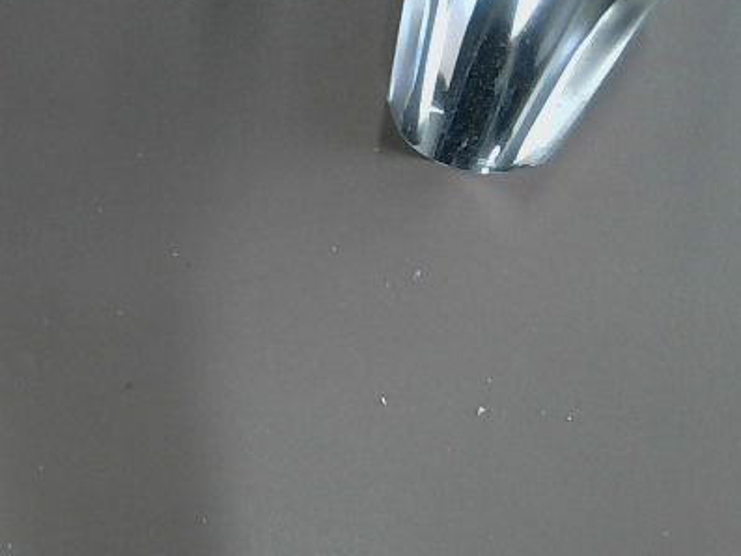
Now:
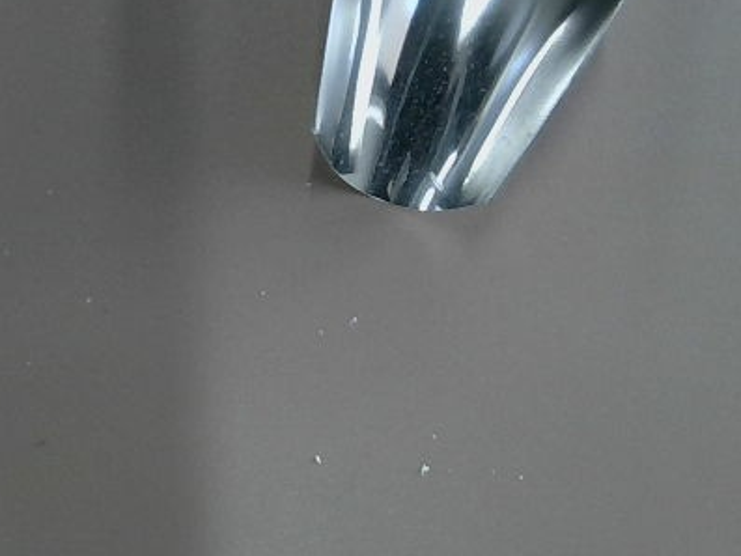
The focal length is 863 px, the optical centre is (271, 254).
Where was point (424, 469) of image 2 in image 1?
[481, 410]
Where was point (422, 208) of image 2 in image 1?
[482, 171]
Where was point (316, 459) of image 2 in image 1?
[381, 401]
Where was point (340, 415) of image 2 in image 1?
[404, 360]
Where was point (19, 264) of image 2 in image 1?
[112, 221]
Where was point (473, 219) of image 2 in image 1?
[527, 182]
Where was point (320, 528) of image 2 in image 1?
[384, 465]
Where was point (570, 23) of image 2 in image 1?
[620, 3]
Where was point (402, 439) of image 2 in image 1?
[460, 383]
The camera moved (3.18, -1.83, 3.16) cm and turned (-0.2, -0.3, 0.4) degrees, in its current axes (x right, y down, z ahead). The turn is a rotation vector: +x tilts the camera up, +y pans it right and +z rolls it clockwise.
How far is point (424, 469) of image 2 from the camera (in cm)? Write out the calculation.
Same point in image 1: (481, 410)
Lens distortion: small
Corrected for the turn = (481, 410) rotated by (0.2, 0.3, -0.4) degrees = (487, 406)
Shift in x = 487 - 424 = 63 px
Pixels from centre = 487 - 271 = 216 px
Depth = (focal length * move right - pixels from centre * move ahead) / shift = (863 * 3.18 - 216 * 3.16) / 63 = (2744.34 - 682.56) / 63 = 2061.78 / 63 = 32.7 cm
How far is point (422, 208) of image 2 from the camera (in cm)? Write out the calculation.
Same point in image 1: (482, 171)
Lens distortion: small
Corrected for the turn = (482, 171) rotated by (0.2, 0.3, -0.4) degrees = (486, 166)
Shift in x = 486 - 422 = 64 px
Pixels from centre = 486 - 271 = 215 px
Depth = (focal length * move right - pixels from centre * move ahead) / shift = (863 * 3.18 - 215 * 3.16) / 64 = (2744.34 - 679.4) / 64 = 2064.94 / 64 = 32.3 cm
